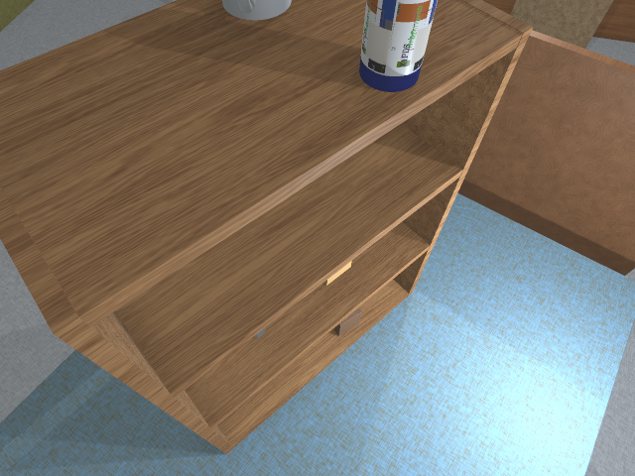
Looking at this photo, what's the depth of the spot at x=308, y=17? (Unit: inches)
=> 16.0 inches
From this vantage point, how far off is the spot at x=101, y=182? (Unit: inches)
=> 11.7 inches
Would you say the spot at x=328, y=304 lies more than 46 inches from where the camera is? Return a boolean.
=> False
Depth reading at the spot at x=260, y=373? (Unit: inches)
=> 23.4 inches
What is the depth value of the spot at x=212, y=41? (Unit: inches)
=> 15.2 inches
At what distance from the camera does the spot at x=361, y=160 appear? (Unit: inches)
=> 22.0 inches
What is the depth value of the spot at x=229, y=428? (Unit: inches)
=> 28.7 inches
